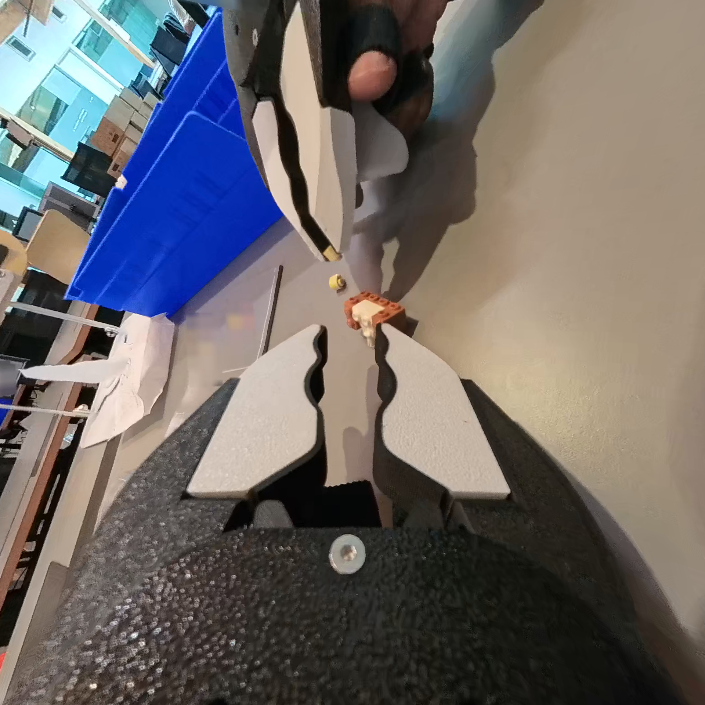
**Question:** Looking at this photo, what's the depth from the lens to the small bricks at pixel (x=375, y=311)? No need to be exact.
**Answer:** 15 cm

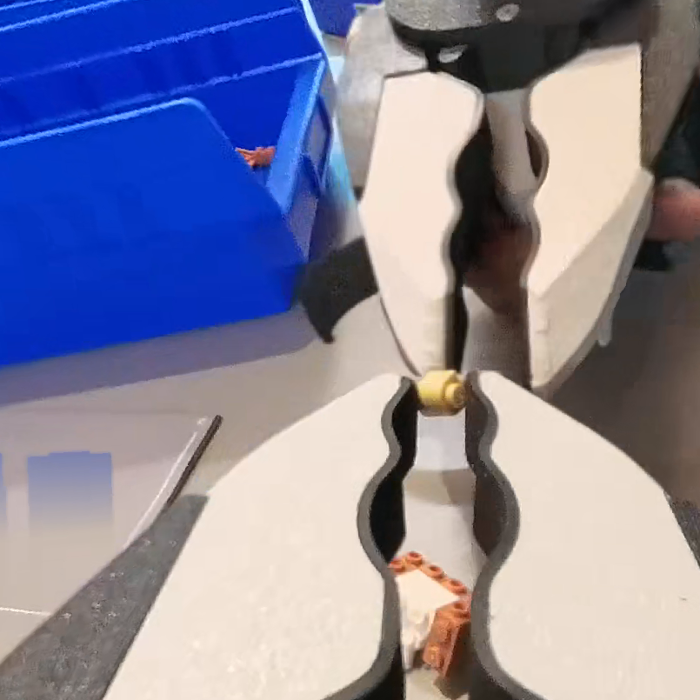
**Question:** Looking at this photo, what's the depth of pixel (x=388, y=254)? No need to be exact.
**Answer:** 17 cm

